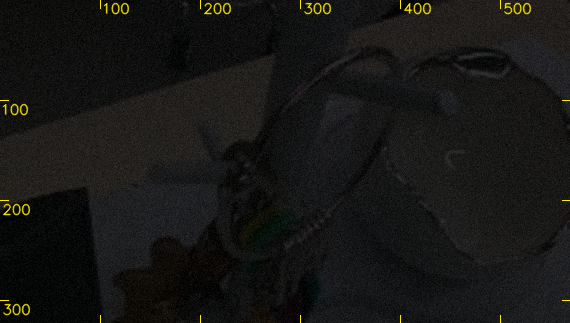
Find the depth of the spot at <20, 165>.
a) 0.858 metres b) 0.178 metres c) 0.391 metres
c) 0.391 metres
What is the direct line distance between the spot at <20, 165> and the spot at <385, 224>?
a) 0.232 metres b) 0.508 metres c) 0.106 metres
a) 0.232 metres
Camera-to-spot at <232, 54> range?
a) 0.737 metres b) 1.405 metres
b) 1.405 metres
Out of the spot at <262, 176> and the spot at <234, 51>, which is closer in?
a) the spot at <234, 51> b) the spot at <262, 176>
b) the spot at <262, 176>
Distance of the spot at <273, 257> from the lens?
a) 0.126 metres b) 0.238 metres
b) 0.238 metres
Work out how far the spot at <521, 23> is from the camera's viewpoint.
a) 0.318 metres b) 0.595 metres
b) 0.595 metres
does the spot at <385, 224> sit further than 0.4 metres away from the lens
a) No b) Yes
a) No
